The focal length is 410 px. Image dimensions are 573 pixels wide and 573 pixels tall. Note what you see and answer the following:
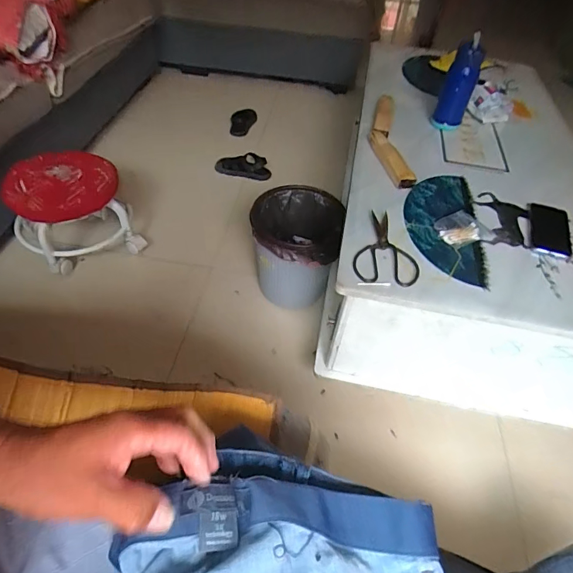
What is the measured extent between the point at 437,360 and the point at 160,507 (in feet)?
2.250

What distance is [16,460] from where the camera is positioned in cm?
26.5

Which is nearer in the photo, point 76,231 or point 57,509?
point 57,509

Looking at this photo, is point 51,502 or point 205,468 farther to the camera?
point 205,468

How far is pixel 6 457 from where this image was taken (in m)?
0.266

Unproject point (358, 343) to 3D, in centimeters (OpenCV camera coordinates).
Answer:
(15.2, 12.0, 86.0)

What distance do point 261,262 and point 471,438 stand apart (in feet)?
2.159

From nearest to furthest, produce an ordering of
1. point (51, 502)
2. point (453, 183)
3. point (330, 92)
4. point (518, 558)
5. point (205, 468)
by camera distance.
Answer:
point (51, 502)
point (205, 468)
point (518, 558)
point (453, 183)
point (330, 92)

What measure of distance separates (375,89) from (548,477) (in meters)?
1.094

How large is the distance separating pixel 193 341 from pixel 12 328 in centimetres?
47.2

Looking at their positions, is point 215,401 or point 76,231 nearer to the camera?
point 215,401

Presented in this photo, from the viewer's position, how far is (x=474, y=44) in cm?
100.0

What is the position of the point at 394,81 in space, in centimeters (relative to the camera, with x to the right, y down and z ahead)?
(34.0, -65.0, 128.8)

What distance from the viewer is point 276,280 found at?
110.6 cm

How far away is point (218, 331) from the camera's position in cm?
112.7

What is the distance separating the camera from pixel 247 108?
6.221 ft

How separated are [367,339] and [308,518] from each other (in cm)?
52.9

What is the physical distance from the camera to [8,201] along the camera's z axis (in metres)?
1.048

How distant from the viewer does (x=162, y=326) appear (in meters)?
1.148

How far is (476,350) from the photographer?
2.592 feet

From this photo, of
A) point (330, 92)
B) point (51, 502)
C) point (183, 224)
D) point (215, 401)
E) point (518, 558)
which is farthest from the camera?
point (330, 92)

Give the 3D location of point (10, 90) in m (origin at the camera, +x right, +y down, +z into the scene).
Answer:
(-0.763, -0.542, 1.124)

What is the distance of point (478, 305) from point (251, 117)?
4.790 ft
